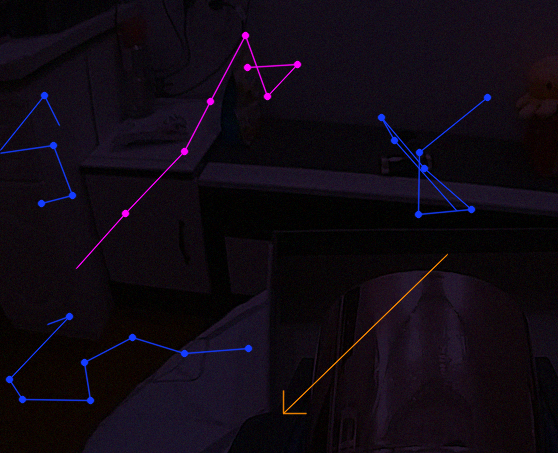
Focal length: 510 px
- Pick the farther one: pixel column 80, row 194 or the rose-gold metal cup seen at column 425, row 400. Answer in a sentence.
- For pixel column 80, row 194 versus the rose-gold metal cup seen at column 425, row 400, the deeper object is pixel column 80, row 194.
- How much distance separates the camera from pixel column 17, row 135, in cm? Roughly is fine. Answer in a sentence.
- The distance from the camera to pixel column 17, row 135 is 94 centimeters.
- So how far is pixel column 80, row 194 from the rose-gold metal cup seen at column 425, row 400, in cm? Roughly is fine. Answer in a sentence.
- The rose-gold metal cup seen at column 425, row 400 lies at a distance from pixel column 80, row 194 of about 120 centimeters.
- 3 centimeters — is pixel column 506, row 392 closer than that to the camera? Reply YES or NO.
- NO
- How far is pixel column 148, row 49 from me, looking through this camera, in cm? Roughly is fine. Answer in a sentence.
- Along the camera's viewing axis, pixel column 148, row 49 is 134 centimeters out.
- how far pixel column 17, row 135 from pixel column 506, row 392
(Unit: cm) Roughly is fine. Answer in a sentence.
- The distance separating pixel column 17, row 135 and pixel column 506, row 392 is roughly 106 centimeters.
